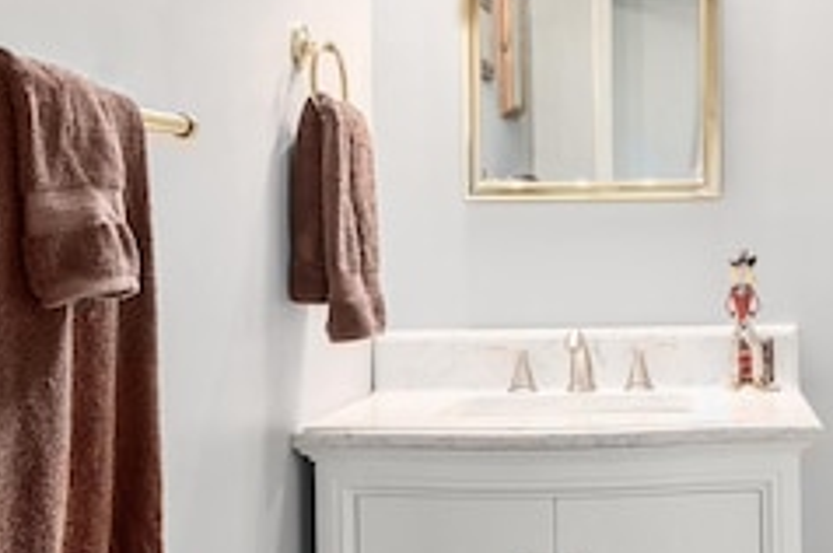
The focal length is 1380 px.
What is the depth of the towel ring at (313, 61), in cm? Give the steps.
Edge pixels: (307, 26), (307, 91)
Real size ≈ 10.5 cm
Size in the image = 91 - 26 = 65 px
Distance from the camera = focal length * real size / size in the image = 1380 * 10.5 / 65 = 222.9 cm
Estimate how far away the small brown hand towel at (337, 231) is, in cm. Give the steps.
Edge pixels: (335, 95), (335, 342)
Real size ≈ 38.1 cm
Size in the image = 342 - 95 = 247 px
Distance from the camera = focal length * real size / size in the image = 1380 * 38.1 / 247 = 212.9 cm
